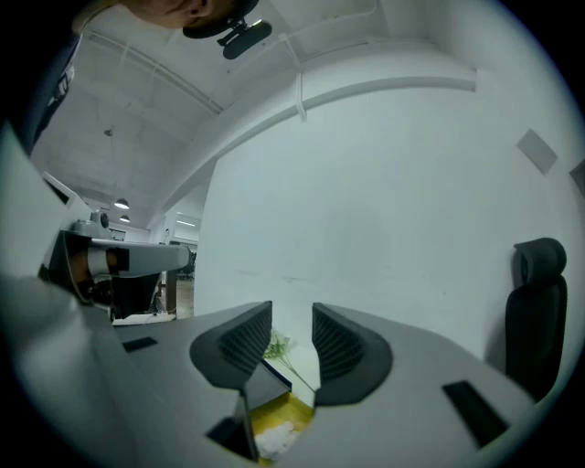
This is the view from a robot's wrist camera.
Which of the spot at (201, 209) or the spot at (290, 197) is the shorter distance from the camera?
The spot at (290, 197).
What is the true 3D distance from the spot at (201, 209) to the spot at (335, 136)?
4773 mm.
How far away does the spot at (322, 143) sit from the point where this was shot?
640 mm.
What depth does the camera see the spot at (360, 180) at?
510 mm.
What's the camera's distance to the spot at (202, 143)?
1720 mm.
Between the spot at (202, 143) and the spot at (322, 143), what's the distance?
2158 mm.
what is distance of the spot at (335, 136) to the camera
609 mm.
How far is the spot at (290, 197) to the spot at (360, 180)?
333 mm.
